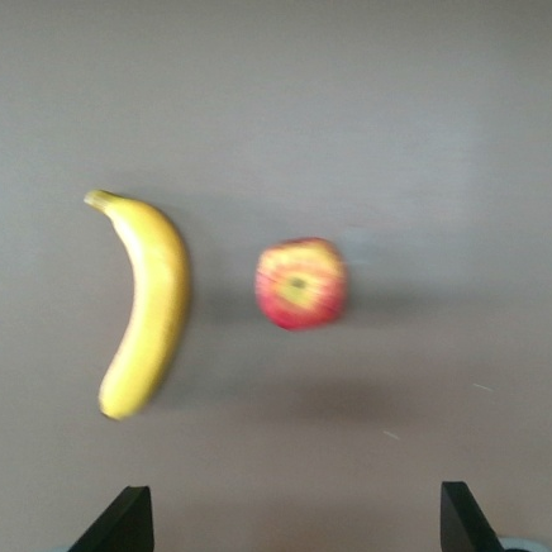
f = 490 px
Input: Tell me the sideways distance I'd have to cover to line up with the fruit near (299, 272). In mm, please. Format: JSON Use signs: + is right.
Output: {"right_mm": -12}
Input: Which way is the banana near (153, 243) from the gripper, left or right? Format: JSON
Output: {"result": "left"}
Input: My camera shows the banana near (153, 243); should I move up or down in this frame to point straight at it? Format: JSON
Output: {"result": "up"}
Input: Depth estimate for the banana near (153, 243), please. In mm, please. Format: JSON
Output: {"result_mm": 382}
